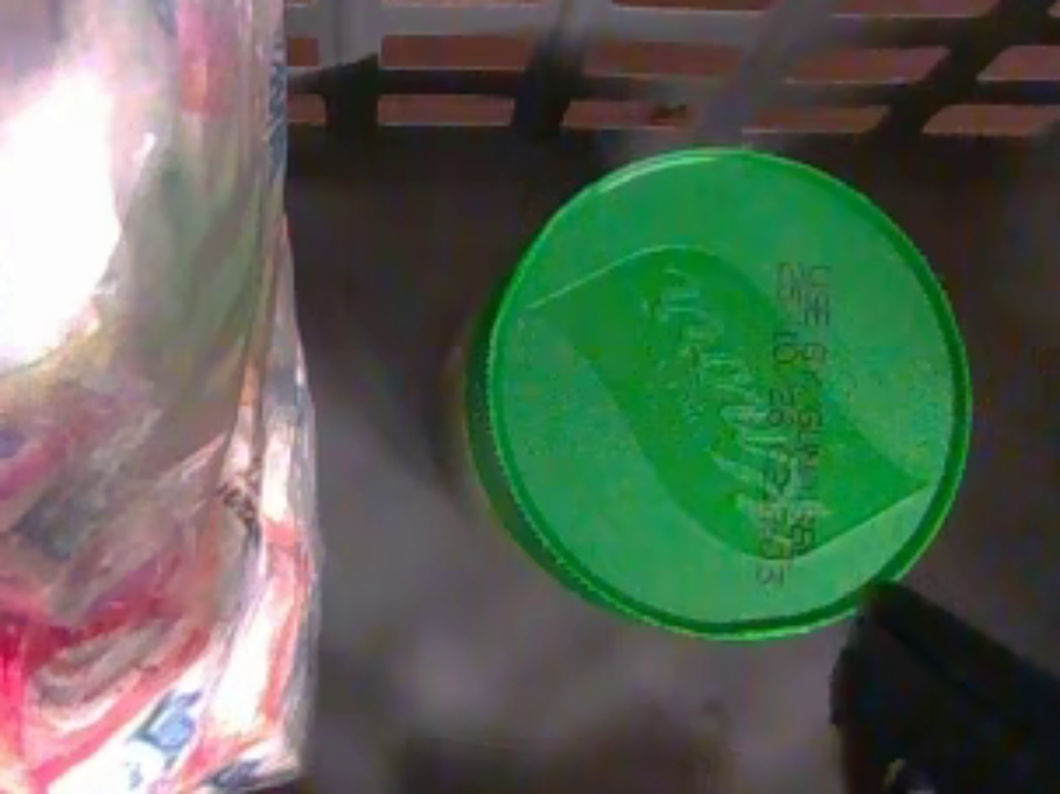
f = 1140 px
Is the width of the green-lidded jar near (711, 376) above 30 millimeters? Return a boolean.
true

